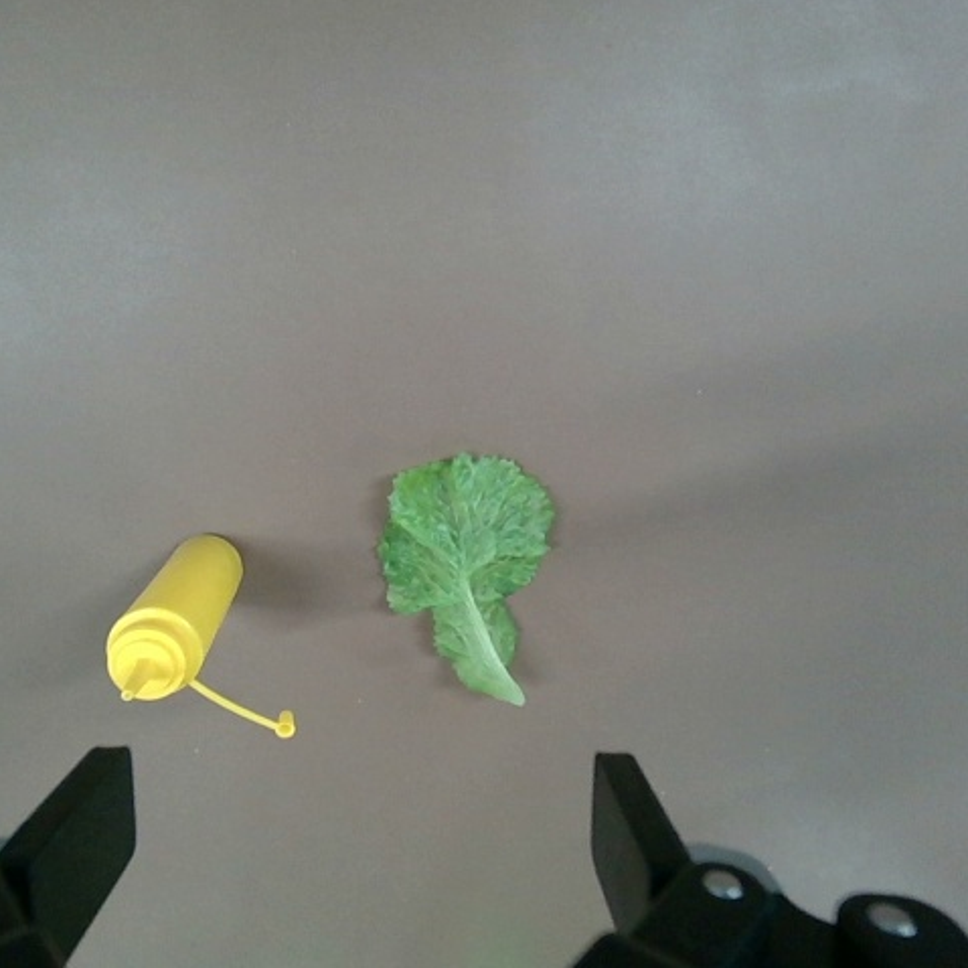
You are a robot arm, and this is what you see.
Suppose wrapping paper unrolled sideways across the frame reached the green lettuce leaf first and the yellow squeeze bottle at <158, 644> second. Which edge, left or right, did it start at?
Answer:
right
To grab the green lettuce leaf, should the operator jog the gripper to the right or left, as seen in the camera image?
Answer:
right
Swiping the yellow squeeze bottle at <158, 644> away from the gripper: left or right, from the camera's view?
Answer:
left
